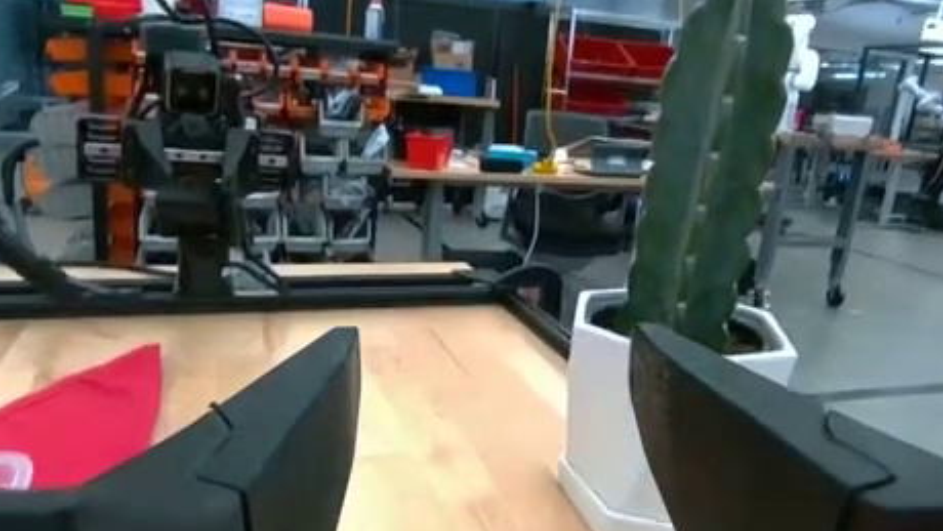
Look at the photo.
**Question:** Give the up/down error between the gripper's forward axis and the potted cactus, measured in the wrist camera view. Tell me briefly.
**Answer:** Moving 0.9 cm up aligns it.

**Question:** Determine the axial distance between the fingertips and the potted cactus. Tell me briefly.
**Answer:** About 28.5 cm.

**Question:** How far must I translate sideways so my jaws align with the potted cactus? Tell me briefly.
**Answer:** Something like 15.5 cm to the right.

